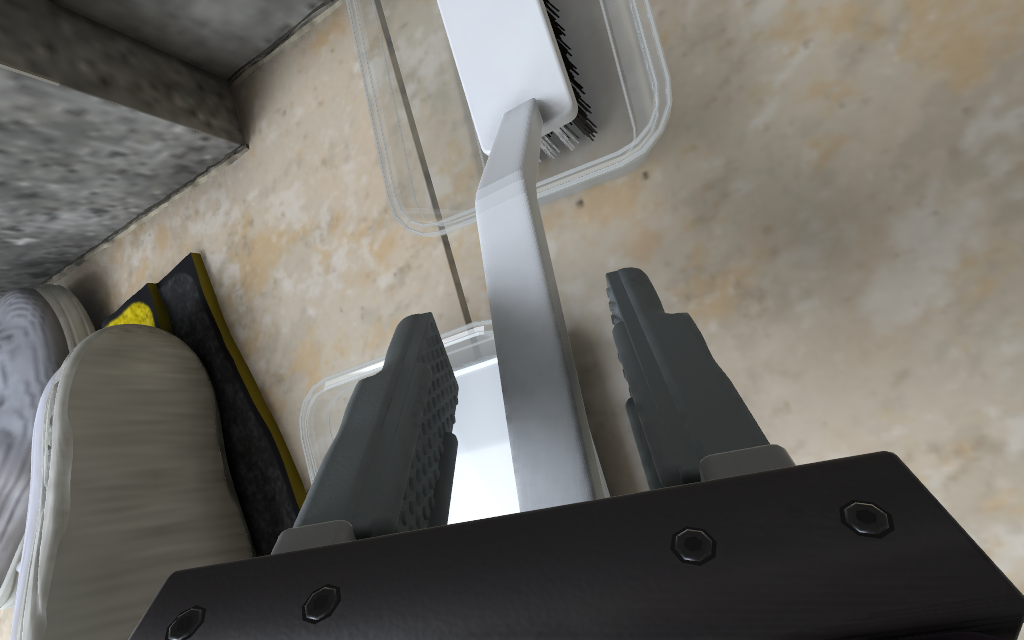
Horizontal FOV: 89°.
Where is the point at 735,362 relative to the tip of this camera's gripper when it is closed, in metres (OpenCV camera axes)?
(0.086, 0.013, 0.060)

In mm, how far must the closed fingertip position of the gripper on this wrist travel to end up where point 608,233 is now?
100

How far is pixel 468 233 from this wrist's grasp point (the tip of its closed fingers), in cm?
12.6

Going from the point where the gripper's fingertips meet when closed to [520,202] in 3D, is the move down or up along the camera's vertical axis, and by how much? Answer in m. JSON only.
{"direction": "up", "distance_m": 0.039}

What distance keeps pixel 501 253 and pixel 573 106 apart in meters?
0.085

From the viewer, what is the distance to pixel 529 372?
5.61 inches

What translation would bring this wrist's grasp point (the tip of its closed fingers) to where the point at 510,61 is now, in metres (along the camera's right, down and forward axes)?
(-0.005, -0.110, 0.062)

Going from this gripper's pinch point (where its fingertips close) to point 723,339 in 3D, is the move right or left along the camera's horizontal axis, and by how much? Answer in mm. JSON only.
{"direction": "right", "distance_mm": 82}

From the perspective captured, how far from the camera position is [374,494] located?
9.0 cm

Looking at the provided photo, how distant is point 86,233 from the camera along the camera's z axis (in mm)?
382

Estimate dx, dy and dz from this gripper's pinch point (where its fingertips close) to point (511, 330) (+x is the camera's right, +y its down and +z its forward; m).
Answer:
(-0.005, -0.001, -0.005)

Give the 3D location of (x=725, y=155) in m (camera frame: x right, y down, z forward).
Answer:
(0.087, -0.067, 0.215)

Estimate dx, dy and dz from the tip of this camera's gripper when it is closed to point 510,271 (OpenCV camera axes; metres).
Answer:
(-0.005, -0.018, 0.000)

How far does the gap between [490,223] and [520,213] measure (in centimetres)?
1.0

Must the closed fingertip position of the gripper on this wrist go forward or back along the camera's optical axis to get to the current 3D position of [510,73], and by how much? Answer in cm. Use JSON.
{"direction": "forward", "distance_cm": 6.2}

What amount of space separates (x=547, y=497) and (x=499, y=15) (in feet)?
0.627

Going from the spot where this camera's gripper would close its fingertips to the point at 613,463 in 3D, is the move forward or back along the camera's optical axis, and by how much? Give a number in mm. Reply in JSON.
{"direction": "forward", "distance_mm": 81}

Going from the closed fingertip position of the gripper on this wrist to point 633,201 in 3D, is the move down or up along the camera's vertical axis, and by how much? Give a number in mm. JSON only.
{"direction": "up", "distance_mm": 56}

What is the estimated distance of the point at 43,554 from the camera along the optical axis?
246mm

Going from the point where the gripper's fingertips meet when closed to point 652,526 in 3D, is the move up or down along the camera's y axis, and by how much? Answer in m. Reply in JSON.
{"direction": "down", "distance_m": 0.020}
